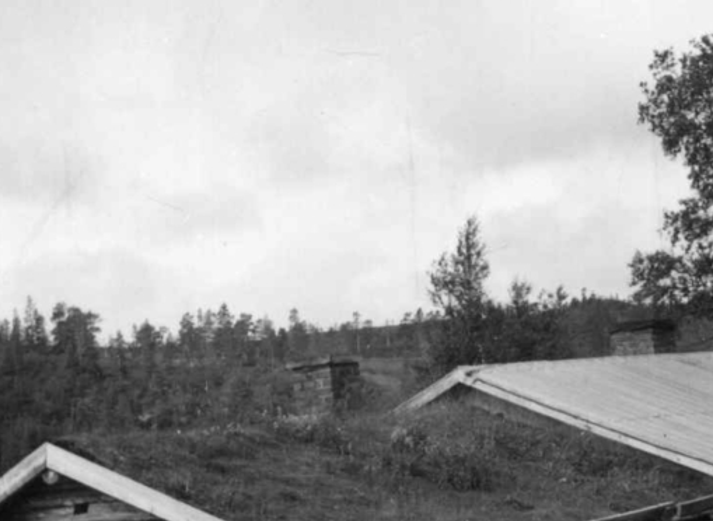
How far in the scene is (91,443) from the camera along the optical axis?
1563 centimetres

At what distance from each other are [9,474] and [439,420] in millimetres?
6395

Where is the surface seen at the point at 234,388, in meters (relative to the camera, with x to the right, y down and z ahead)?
(-5.43, 5.78, 74.18)

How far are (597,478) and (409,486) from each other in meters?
2.66

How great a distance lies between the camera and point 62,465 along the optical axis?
50.5ft

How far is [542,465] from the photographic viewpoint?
19.1m

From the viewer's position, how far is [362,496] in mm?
16485

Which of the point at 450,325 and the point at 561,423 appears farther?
the point at 450,325

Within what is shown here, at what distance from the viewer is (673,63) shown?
40437 mm

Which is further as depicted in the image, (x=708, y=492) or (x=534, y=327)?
(x=534, y=327)

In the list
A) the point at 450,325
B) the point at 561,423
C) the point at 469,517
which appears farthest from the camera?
the point at 450,325

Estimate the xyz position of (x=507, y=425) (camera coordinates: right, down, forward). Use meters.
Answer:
(1.92, 2.10, 20.68)

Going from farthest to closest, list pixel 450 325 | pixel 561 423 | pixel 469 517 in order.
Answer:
pixel 450 325, pixel 561 423, pixel 469 517

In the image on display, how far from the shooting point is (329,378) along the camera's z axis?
22956 mm

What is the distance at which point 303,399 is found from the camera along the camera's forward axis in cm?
2317

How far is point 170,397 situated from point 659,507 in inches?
2473

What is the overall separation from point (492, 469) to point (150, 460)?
437cm

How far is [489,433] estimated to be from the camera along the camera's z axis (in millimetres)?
20000

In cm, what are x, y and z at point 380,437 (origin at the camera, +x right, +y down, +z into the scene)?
(27, 206, 1903)

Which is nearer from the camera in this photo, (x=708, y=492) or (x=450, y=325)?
(x=708, y=492)

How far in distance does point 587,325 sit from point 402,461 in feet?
169

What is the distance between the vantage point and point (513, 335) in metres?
43.0

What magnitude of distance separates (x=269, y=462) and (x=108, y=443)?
79.9 inches
